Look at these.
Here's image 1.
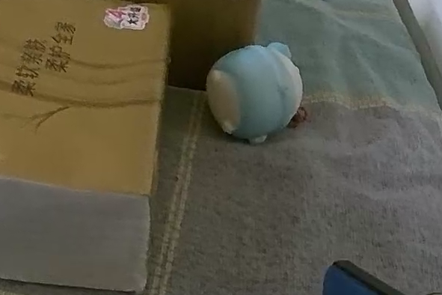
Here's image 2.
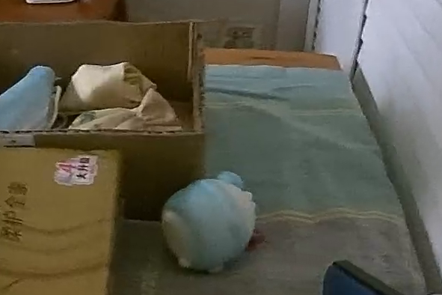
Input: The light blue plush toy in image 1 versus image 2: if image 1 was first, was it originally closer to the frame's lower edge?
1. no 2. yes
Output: 1
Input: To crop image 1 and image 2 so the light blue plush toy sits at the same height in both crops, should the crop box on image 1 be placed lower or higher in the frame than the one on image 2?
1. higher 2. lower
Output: 1
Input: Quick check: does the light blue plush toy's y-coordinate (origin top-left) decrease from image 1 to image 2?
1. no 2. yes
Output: 1
